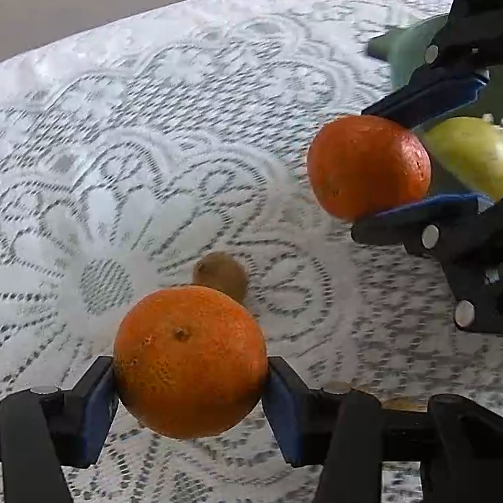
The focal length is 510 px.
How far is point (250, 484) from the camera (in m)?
0.198
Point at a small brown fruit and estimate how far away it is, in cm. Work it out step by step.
Position in the image: (209, 270)
Edge pixels: (197, 263), (247, 284)
Span in the image = √((247 - 197)² + (284 - 263)²) = 54 px
True span ≈ 2.6 cm
Distance from the camera = focal length · true span / span in the image = 510 · 2.6 / 54 = 24.6 cm
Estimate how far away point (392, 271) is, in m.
0.253
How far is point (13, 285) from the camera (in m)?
0.274
